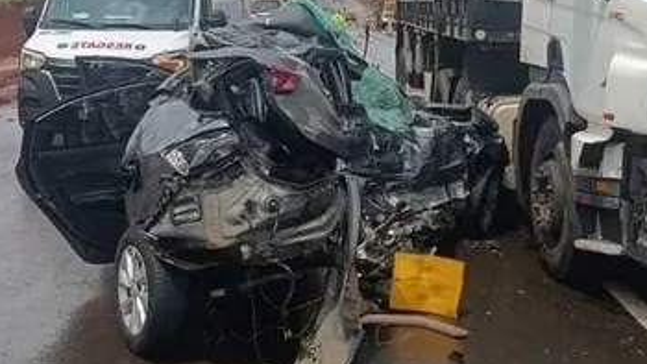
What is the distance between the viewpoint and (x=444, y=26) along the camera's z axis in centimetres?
1194

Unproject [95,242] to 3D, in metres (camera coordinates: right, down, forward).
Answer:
(-1.35, 0.36, 7.12)

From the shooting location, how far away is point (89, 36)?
42.6ft

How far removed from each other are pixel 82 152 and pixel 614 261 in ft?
11.6

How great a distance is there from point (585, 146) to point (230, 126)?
202 centimetres

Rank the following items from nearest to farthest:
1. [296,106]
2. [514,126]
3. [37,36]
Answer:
[296,106], [514,126], [37,36]

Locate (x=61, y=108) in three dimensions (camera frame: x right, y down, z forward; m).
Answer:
(-1.52, -0.43, 6.96)

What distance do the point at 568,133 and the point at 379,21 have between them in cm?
2654

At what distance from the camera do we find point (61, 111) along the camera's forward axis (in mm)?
6988

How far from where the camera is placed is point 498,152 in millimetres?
8977

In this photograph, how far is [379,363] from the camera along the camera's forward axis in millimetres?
6096

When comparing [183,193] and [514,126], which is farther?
[514,126]

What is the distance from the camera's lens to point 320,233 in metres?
5.71

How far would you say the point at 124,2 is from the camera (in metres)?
13.8

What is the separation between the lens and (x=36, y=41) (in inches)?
506

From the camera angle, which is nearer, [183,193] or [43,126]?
[183,193]

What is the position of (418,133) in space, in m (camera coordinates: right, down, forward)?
(0.67, -0.34, 8.38)

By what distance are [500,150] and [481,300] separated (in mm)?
2038

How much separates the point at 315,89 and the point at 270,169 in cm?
43

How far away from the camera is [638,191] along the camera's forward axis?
6.28 metres

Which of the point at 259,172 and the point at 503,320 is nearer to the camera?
the point at 259,172

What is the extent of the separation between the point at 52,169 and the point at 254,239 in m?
1.88

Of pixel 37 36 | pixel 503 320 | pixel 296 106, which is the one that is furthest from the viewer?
pixel 37 36
